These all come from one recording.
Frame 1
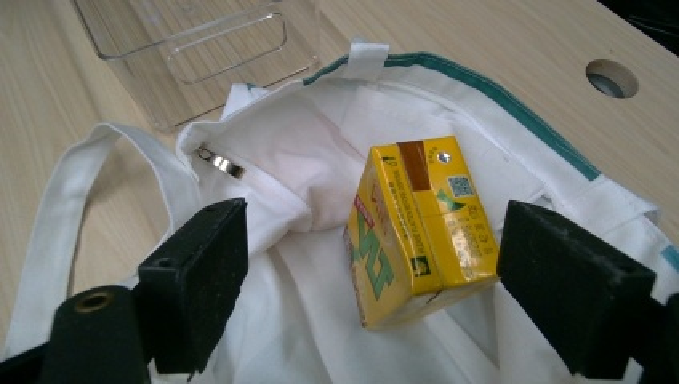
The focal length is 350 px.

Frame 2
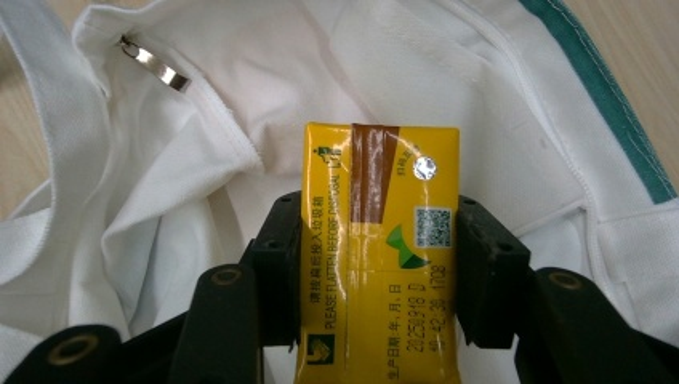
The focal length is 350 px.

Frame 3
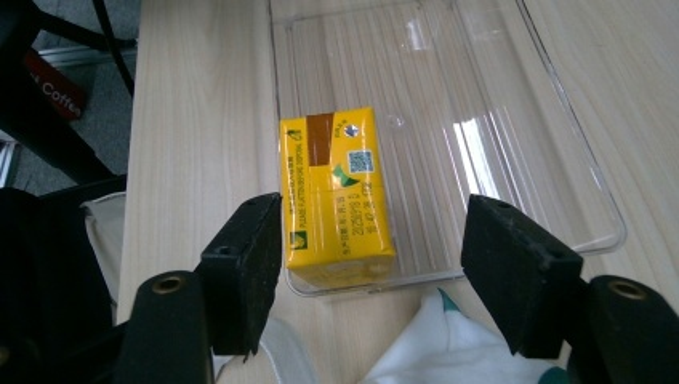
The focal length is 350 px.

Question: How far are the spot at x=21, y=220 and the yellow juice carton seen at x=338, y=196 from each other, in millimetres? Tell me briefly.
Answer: Roughly 363 mm in a straight line.

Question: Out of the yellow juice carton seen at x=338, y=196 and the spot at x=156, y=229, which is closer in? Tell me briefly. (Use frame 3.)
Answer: Closer: the yellow juice carton seen at x=338, y=196

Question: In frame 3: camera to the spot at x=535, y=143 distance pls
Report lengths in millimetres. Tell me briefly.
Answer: About 253 mm.

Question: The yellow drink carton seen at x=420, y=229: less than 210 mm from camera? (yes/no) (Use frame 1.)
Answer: Yes

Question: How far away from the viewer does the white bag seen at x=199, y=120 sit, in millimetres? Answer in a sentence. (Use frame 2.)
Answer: The camera is 173 mm from the white bag seen at x=199, y=120.

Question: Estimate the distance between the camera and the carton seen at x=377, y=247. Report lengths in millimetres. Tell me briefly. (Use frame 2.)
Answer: Close to 72 mm.

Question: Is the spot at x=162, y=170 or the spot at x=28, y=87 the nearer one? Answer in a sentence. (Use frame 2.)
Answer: The closer one is the spot at x=162, y=170.

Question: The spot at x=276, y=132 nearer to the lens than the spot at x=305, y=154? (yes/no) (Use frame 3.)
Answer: No

